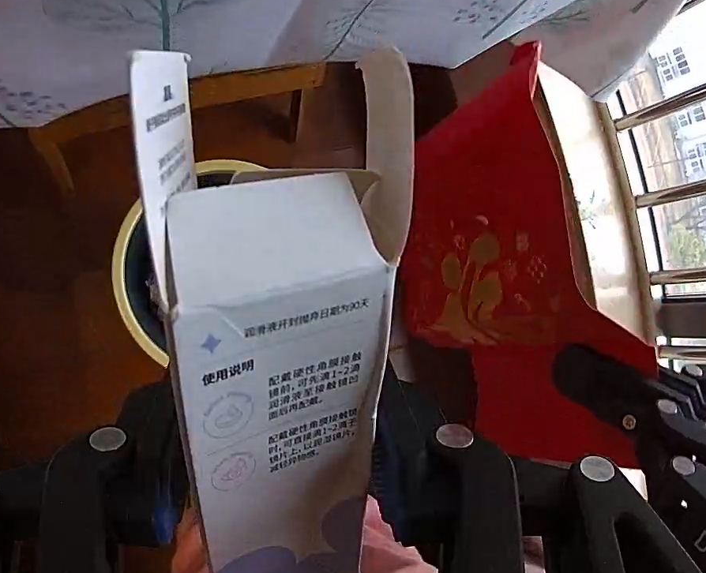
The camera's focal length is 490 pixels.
farthest of the small white carton at column 284, row 396 and the surface at column 99, row 173 ... The surface at column 99, row 173
the surface at column 426, row 101 depth value ... 86.7 cm
the surface at column 317, row 357 vs the surface at column 636, row 390 nearer ... The surface at column 317, row 357
farther object (the surface at column 15, row 380 | the surface at column 413, row 55) ... The surface at column 15, row 380
distance the surface at column 426, row 101 to the small white carton at column 284, row 396 ... 88.9 cm
camera-to-surface at column 204, row 423 distance ... 6.4 cm
d(the surface at column 15, row 380, the surface at column 636, row 390) ... 77.4 cm
